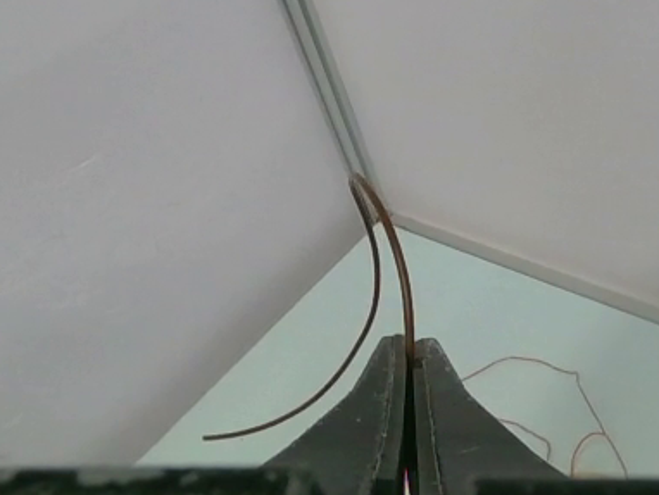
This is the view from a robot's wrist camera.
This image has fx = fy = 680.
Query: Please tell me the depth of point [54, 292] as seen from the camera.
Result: around 78.7 cm
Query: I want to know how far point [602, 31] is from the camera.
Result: around 57.9 cm
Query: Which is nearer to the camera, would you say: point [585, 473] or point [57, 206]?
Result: point [585, 473]
